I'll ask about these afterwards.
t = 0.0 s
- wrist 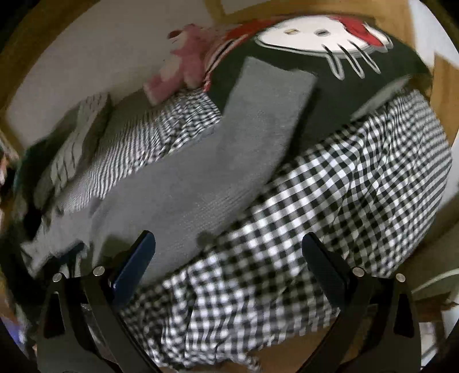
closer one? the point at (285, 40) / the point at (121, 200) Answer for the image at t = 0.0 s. That would be the point at (121, 200).
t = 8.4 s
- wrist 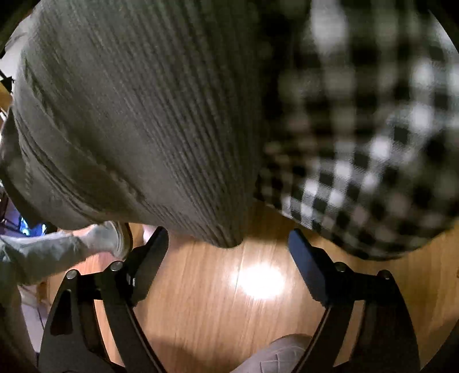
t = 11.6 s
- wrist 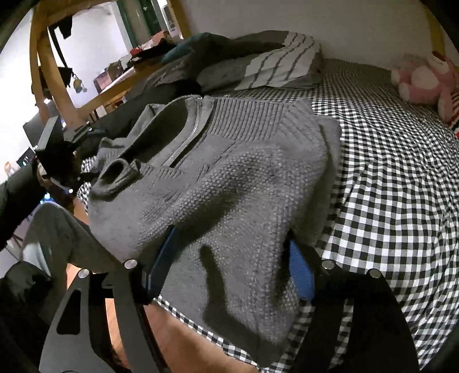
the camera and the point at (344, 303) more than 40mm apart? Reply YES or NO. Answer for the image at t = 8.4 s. YES
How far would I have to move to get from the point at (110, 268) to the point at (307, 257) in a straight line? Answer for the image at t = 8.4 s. It's about 105mm.
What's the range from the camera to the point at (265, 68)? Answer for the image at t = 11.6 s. Its depth is about 487mm.
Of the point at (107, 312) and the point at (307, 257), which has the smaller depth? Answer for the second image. The point at (107, 312), by the look of it.
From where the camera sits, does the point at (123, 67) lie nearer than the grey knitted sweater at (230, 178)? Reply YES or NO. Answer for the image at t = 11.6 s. NO
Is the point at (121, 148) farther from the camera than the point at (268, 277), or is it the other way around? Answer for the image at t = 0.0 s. The point at (121, 148) sits farther back.
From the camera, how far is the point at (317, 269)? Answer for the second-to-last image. Roughly 75mm from the viewpoint.
